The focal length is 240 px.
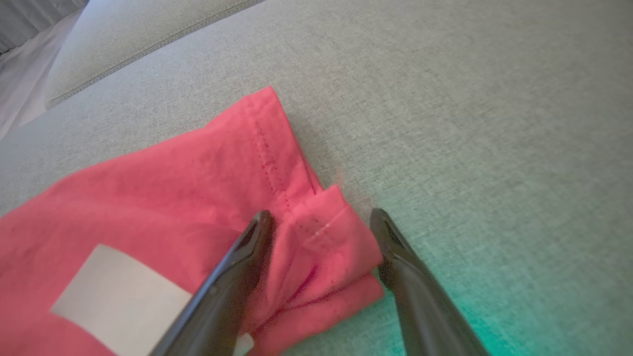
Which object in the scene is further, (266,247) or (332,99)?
(332,99)

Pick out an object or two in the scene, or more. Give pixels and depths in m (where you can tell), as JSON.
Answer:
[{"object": "garment", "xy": [173, 188], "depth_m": 0.109}, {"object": "white label", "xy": [119, 297]}]

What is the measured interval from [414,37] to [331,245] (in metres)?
0.144

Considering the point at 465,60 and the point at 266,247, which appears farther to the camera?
the point at 465,60

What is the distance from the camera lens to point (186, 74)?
0.185 meters

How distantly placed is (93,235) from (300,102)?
117 mm

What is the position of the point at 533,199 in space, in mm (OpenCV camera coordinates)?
(82, 0, 90)

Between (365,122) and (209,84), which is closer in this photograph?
(365,122)

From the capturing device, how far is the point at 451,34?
14.5cm

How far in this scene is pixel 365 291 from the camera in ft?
0.279

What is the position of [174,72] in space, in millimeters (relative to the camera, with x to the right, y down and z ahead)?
(-115, -102, 193)

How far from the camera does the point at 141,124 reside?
16.2cm

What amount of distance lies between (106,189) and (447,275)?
152mm

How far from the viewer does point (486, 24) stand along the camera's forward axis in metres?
0.145

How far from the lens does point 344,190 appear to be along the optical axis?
10.7 cm

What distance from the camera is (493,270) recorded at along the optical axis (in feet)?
0.273

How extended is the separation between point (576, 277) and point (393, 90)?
0.108m

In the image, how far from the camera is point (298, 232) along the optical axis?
88 mm
